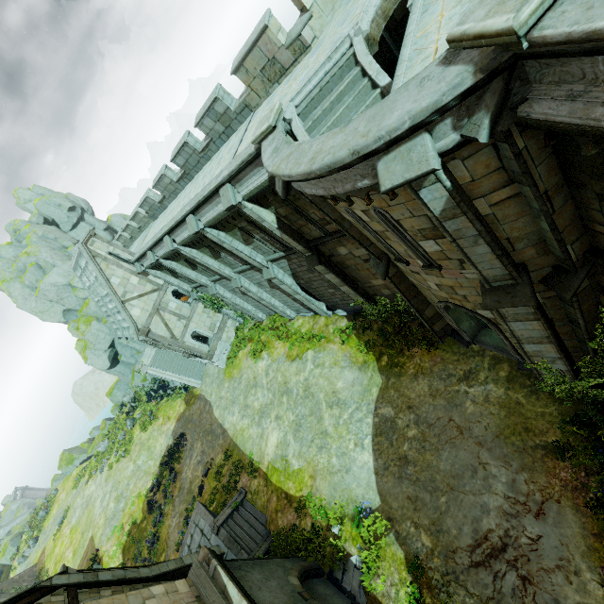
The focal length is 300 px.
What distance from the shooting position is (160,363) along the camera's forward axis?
30.5 metres

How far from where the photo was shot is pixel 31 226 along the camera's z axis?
3753cm

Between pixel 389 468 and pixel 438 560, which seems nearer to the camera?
pixel 438 560

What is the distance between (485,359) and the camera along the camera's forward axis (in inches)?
462

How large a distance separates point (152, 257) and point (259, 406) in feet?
39.7

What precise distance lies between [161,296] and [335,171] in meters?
22.0

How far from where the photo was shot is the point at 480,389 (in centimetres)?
1139

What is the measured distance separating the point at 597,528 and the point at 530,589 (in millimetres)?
2486

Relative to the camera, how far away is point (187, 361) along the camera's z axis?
98.6 feet

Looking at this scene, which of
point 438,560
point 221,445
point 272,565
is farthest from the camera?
point 221,445

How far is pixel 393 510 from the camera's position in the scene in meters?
11.5

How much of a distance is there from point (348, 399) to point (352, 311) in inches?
202

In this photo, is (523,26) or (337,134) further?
(337,134)

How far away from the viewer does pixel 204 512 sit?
18266mm

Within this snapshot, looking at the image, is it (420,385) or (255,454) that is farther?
(255,454)

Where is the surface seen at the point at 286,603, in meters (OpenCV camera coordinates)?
(-0.49, 9.49, 9.51)

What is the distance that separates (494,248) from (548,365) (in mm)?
5210

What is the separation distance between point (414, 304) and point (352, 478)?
815cm

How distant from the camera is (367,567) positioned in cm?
1127

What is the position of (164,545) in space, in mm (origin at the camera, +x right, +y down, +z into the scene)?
(-9925, 17633, 21828)

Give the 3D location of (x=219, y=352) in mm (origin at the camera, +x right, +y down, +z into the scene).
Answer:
(-7101, 4342, 25969)

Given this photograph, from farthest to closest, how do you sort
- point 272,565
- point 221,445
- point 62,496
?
point 62,496 → point 221,445 → point 272,565

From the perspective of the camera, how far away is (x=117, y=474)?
3148 cm
